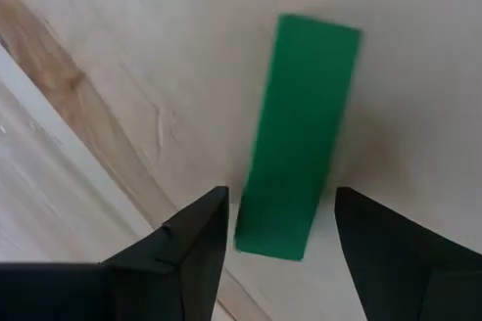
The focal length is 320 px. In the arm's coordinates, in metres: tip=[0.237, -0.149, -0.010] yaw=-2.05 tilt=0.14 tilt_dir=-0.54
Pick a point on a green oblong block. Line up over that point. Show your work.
Green oblong block: pixel (298, 135)
Going straight down, the gripper lands at: (288, 203)
Error right in the picture ≈ 0.002 m
Error up in the picture ≈ 0.025 m
Picture right, in the arm's axes = (cos(yaw), sin(yaw)) = (cos(-2.05), sin(-2.05)) = (-0.461, -0.887)
Picture up, in the arm's axes = (-sin(yaw), cos(yaw)) = (0.887, -0.461)
Move = error right · picture right + error up · picture up = 0.002 · (-0.461, -0.887) + 0.025 · (0.887, -0.461) = (0.021, -0.013) m
Goal = tip + move = (0.237, -0.149) + (0.021, -0.013) = (0.258, -0.162) m
Length of the move = √(0.021² + (-0.013)²) = 0.025 m
Lined up to begin with (within 0.02 m)? 0.025 ≥ 0.02, so no
